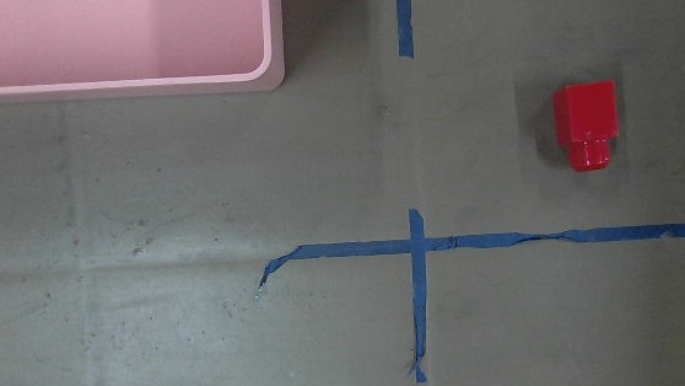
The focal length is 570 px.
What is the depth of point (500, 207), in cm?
41.0
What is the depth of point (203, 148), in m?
0.41
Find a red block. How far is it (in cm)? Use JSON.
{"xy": [587, 110], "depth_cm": 37.2}
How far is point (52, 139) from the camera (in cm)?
41.8
